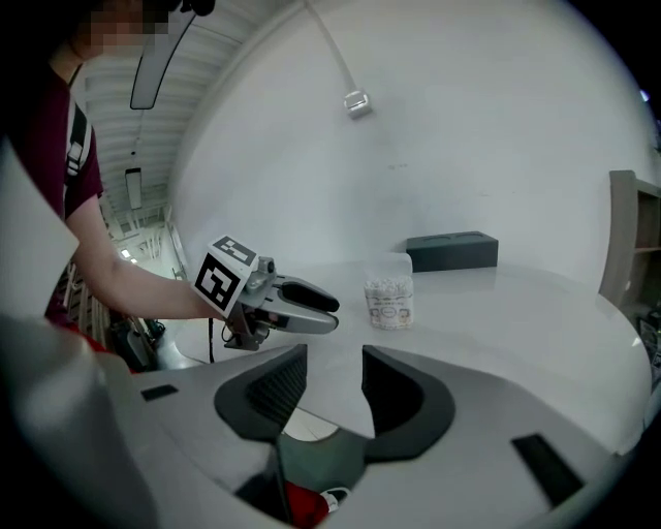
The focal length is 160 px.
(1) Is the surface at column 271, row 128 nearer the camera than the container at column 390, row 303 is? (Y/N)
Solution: N
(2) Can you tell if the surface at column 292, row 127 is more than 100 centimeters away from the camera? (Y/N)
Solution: N
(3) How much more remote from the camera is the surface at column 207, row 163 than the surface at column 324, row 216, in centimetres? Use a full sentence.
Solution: The depth gap between the surface at column 324, row 216 and the farther surface at column 207, row 163 is 29.7 centimeters.
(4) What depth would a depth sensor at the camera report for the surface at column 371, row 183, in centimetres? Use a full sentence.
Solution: The surface at column 371, row 183 has a depth from the camera of 49.4 centimeters.
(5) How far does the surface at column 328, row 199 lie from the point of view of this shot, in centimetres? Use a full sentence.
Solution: The surface at column 328, row 199 has a depth from the camera of 58.7 centimeters.
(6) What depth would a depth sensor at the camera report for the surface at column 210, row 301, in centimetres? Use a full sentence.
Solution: The surface at column 210, row 301 appears at a camera distance of 15.6 centimeters.
